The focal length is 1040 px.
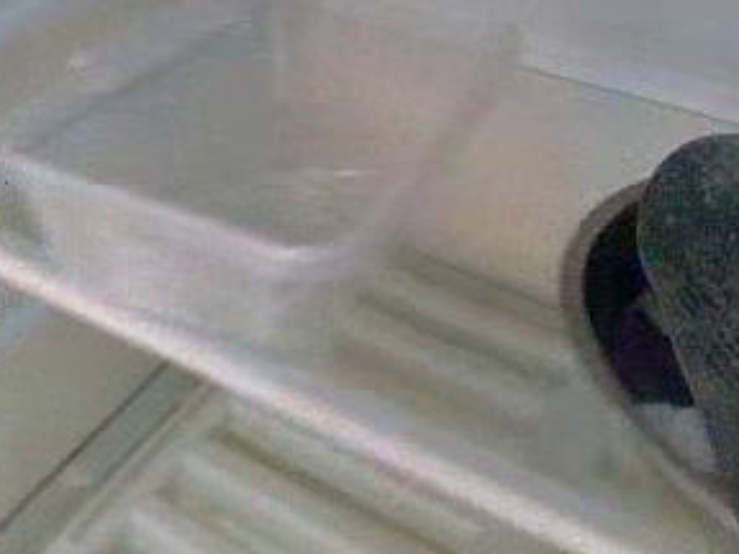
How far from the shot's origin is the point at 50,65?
1.122 feet

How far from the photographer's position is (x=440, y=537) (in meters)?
0.426

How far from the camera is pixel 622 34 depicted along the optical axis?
0.412m

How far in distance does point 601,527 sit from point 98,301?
13.1cm

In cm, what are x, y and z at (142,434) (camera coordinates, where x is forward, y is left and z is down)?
(46.1, 10.0, 6.8)

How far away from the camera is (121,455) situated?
452mm

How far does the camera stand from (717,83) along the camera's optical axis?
40.7cm

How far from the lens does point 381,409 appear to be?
0.262 metres

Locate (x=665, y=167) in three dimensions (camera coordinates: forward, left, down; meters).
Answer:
(0.103, -0.028, -0.011)

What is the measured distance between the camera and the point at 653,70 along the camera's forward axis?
1.362 ft

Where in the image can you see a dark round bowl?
[614, 291]

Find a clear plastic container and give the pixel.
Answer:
(239, 144)

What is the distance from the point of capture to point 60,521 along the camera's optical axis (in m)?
0.426
